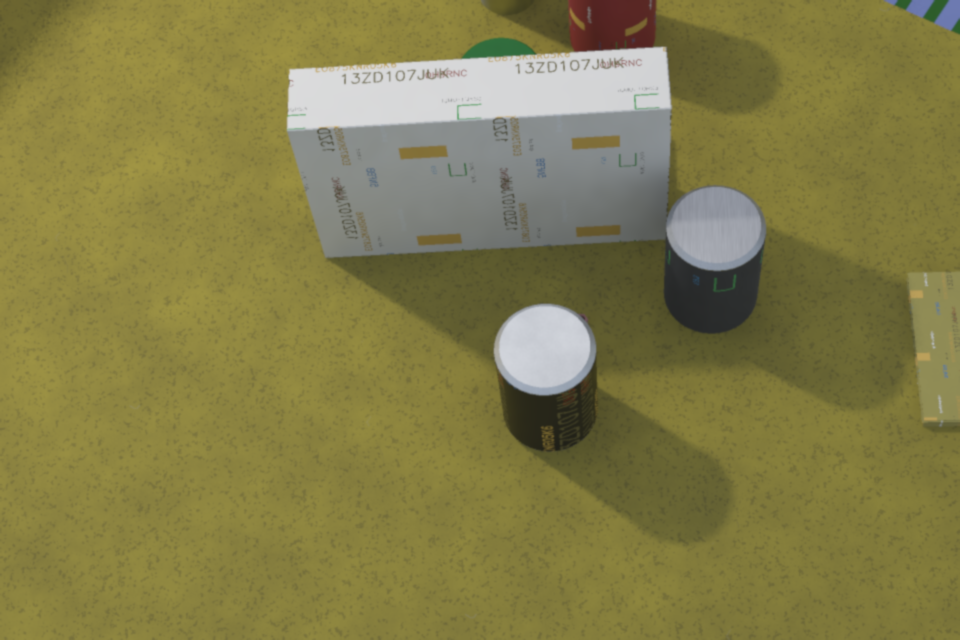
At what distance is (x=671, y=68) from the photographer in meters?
1.518

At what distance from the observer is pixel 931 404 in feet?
4.414

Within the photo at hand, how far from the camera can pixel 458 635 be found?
1297 millimetres

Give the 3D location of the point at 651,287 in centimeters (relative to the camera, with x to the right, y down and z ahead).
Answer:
(13.8, -2.6, 142.0)

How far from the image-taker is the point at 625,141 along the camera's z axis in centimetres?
131.1

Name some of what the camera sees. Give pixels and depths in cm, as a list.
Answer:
- box (484, 151): 132.0 cm

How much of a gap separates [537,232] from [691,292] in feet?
0.491

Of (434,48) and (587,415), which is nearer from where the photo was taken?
(587,415)

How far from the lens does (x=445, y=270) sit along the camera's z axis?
4.730ft

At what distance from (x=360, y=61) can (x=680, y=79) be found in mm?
279

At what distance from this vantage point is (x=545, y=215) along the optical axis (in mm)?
1403

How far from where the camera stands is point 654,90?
1283mm

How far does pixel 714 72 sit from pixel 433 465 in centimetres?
42.8

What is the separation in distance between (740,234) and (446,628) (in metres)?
0.363

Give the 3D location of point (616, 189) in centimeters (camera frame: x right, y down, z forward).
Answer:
(10.6, -10.1, 137.0)

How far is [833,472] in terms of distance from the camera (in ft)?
4.380

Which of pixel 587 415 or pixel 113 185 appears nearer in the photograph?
pixel 587 415

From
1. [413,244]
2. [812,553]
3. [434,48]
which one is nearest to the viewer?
[812,553]
